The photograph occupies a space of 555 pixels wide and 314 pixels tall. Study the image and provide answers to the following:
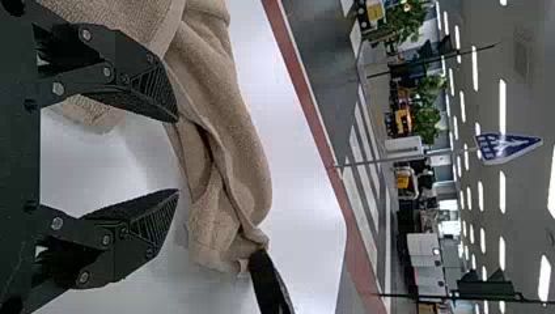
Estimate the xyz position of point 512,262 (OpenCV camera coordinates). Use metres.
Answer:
(5.023, 2.282, 6.003)

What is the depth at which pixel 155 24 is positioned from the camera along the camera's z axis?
0.772 ft

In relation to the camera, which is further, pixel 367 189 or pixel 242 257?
pixel 367 189

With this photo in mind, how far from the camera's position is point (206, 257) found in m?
0.285

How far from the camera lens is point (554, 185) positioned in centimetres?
404.4

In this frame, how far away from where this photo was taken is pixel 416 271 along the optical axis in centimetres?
679.9

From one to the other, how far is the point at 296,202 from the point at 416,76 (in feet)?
35.602

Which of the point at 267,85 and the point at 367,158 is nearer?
the point at 267,85

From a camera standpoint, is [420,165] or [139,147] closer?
[139,147]

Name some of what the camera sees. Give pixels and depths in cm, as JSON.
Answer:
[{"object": "creased towel", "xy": [234, 151], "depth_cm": 31.6}]

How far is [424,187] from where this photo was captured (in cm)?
766.1

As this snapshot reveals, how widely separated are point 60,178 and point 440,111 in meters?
10.924

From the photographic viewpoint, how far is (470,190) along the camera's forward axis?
7096 millimetres

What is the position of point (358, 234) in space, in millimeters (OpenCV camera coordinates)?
(1153, 1136, 4061)

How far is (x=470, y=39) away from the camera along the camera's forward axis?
24.158 feet

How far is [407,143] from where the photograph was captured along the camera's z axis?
7.113 metres

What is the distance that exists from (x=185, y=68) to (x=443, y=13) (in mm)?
11796

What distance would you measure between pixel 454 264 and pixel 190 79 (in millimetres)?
8673
